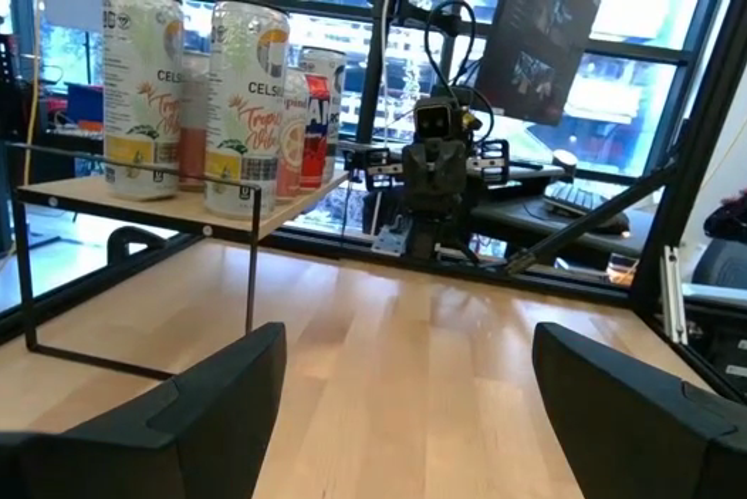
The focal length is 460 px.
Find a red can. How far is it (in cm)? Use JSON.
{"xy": [318, 107], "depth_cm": 47.1}
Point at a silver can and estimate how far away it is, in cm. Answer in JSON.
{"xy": [321, 61], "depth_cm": 50.9}
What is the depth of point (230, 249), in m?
0.729
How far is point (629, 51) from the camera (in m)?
3.078
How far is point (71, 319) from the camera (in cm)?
46.5
